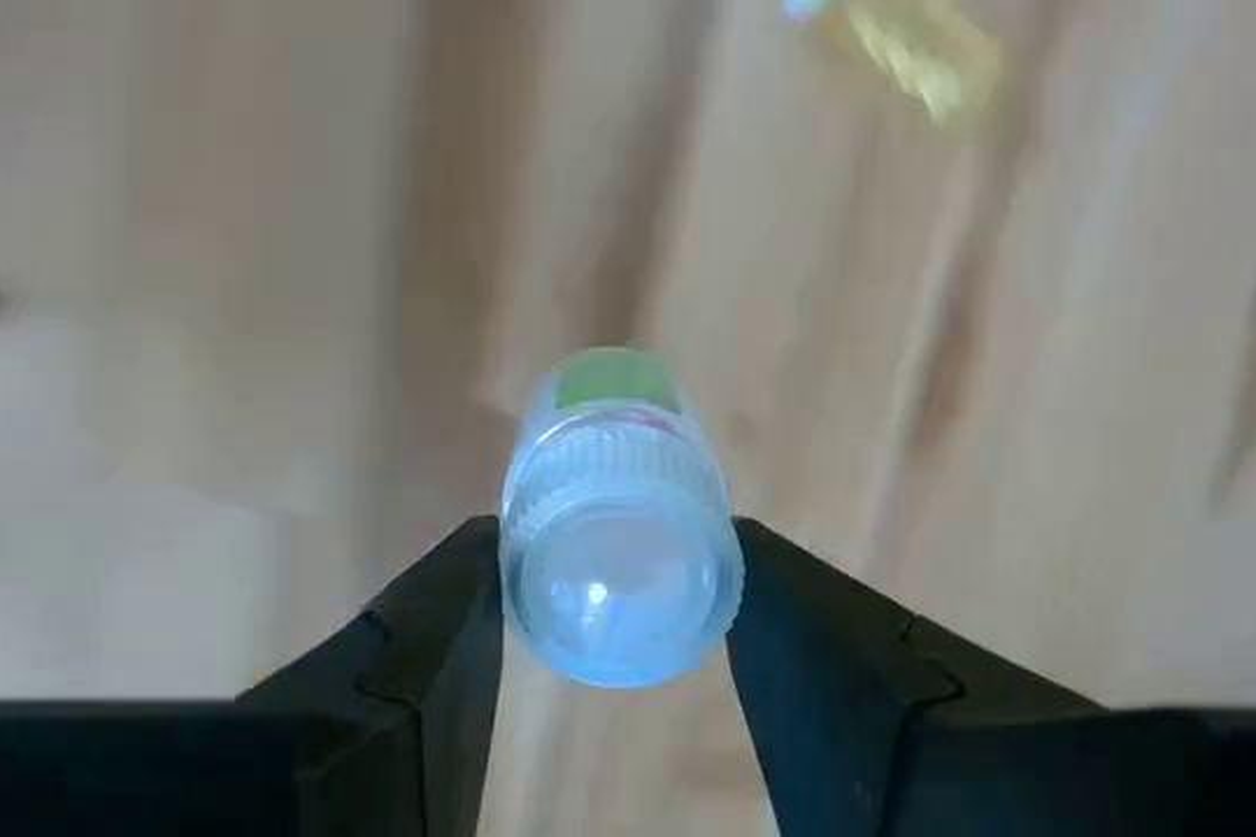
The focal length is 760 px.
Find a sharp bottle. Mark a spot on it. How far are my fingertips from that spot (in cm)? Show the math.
Where the fingertips would meet: pixel (626, 556), depth ≈ 11.0 cm
Sharp bottle: pixel (615, 528), depth ≈ 8.7 cm
Ahead = object depth - fingertip depth = 8.7 - 11.0 = -2.3 cm
Right of the fingertips ≈ -0.3 cm
Down from the fingertips ≈ -0.7 cm
Total distance = sqrt(ahead^2 + right^2 + down^2) = sqrt((-2.3)^2 + (-0.3)^2 + (-0.7)^2) = 2.4 cm
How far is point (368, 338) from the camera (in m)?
0.238
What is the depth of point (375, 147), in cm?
22.9
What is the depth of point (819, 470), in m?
0.243
